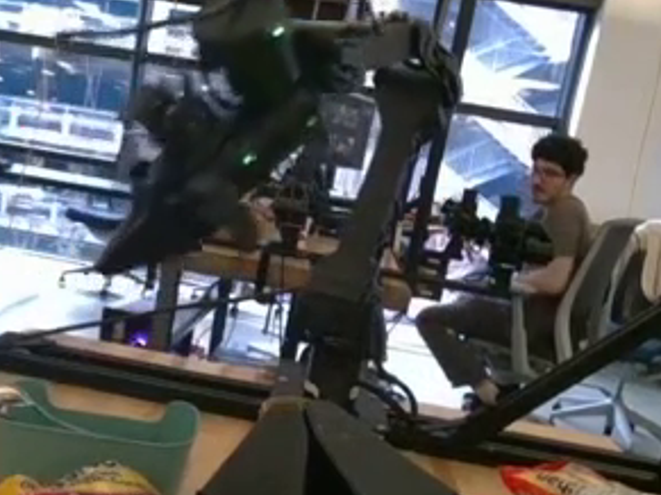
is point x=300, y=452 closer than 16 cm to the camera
yes
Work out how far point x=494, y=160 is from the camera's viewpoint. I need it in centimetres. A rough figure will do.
438 cm
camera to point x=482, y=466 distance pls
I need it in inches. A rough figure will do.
30 in
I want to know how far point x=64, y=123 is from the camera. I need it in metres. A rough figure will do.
4.30 m
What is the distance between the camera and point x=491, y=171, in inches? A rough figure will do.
173 in
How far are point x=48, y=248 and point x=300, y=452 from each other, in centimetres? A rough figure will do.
463 cm
